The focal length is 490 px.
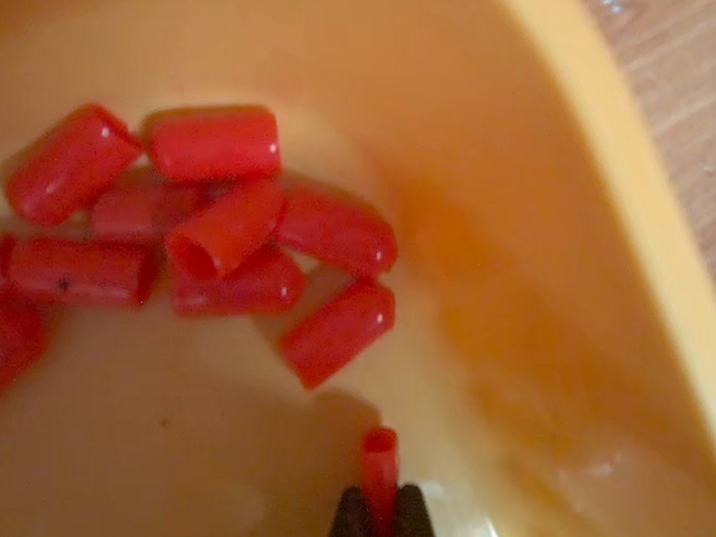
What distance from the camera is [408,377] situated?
10.2 centimetres

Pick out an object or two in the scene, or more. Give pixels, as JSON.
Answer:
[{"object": "tray", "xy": [615, 117]}]

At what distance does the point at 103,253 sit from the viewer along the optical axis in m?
0.09

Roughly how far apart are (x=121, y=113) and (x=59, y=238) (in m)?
0.02

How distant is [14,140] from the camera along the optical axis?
0.286 ft

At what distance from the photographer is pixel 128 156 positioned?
8.9 cm

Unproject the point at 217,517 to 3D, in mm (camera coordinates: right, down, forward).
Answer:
(-27, 45, 100)

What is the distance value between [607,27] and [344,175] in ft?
0.24

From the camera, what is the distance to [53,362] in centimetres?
9.6

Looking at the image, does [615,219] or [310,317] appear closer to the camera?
[615,219]

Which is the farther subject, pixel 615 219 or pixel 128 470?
pixel 128 470

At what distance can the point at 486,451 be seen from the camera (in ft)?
0.33

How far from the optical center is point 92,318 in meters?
0.10

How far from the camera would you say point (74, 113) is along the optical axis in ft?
0.28

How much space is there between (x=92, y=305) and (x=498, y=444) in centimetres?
8.0

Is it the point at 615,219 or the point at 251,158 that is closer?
the point at 615,219

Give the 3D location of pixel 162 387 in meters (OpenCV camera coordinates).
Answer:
(-0.038, 0.021, 0.098)

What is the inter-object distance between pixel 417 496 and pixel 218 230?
5.8cm
